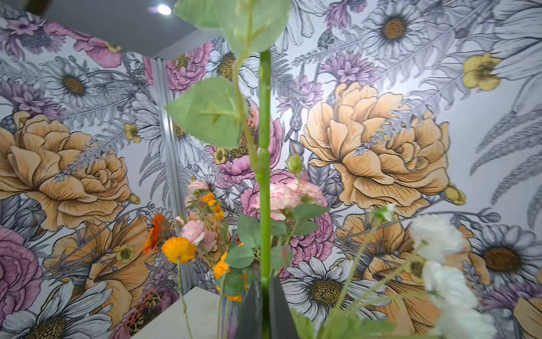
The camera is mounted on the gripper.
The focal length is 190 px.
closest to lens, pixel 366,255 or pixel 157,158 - pixel 366,255
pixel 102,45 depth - 634 millimetres
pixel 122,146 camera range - 683 millimetres
